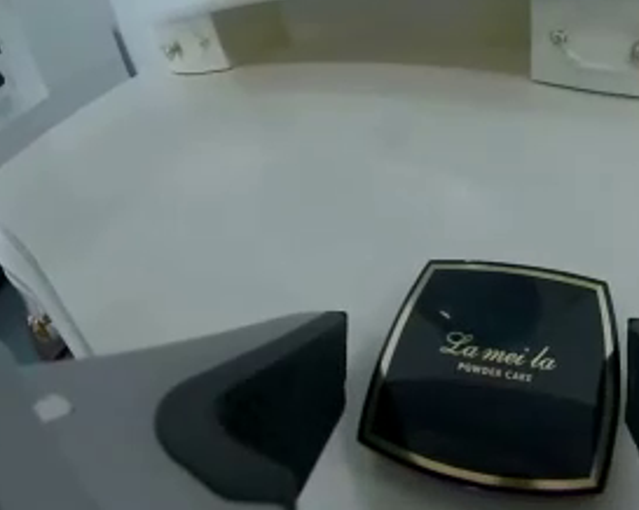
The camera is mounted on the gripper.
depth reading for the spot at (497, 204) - 16.4cm.
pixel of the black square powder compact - (495, 361)
